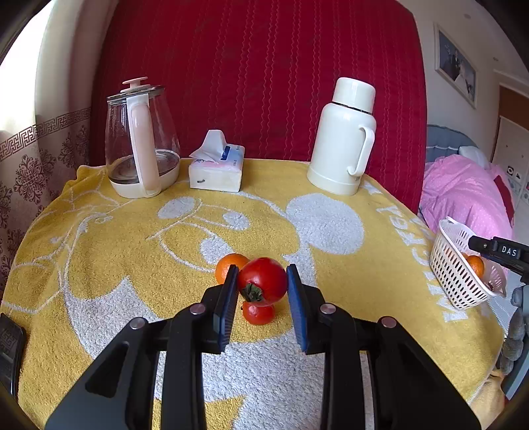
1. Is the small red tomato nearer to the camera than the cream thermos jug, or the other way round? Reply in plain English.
Pretty sure it's the small red tomato.
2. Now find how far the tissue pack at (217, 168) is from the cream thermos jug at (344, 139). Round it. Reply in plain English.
Approximately 24cm.
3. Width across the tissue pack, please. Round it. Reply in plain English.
Approximately 9cm.
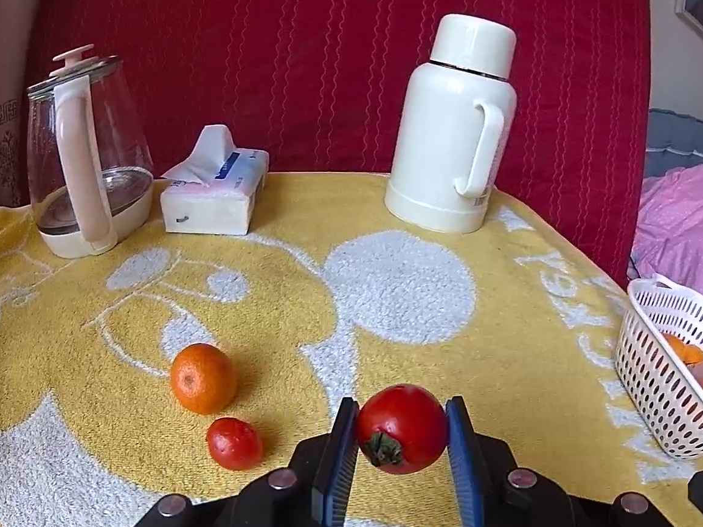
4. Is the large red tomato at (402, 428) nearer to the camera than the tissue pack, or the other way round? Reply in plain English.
Pretty sure it's the large red tomato.
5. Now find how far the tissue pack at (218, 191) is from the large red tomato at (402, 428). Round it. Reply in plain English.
Approximately 30cm.
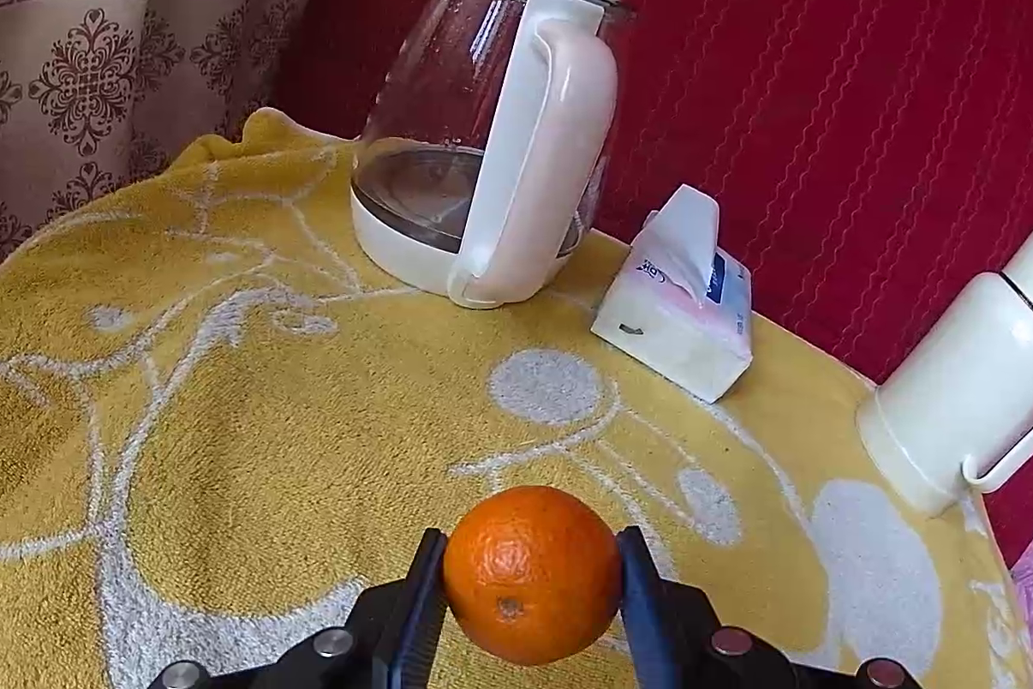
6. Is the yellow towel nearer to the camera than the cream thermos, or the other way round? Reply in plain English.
Pretty sure it's the yellow towel.
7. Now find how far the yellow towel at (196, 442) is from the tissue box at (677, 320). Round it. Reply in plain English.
Approximately 25cm.
